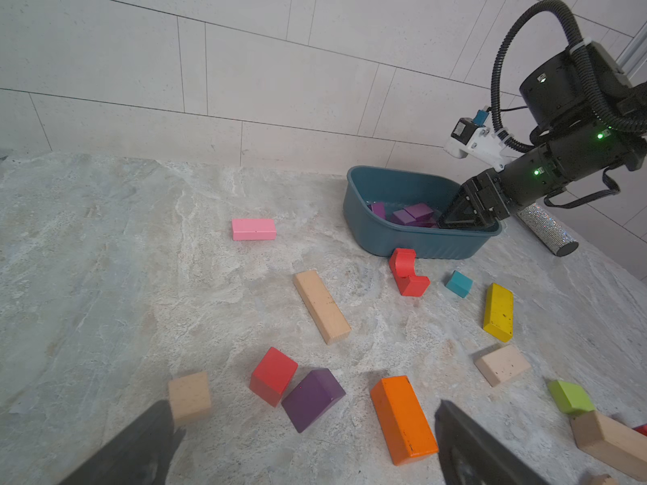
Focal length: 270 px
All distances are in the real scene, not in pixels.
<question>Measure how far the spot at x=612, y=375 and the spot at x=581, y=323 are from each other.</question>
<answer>7.8 cm</answer>
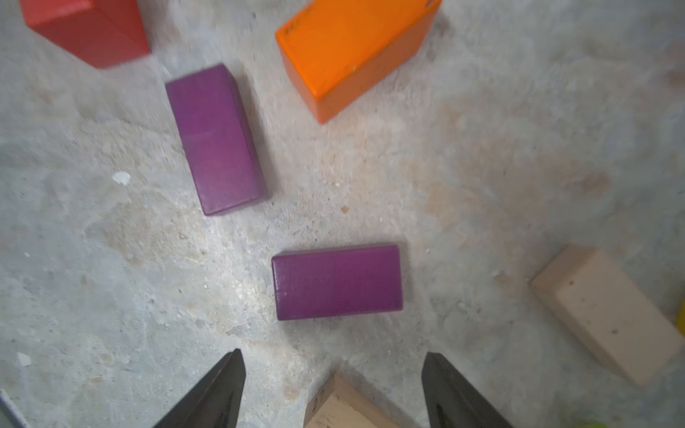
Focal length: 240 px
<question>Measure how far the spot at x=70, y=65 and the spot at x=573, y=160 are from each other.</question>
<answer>26.0 cm</answer>
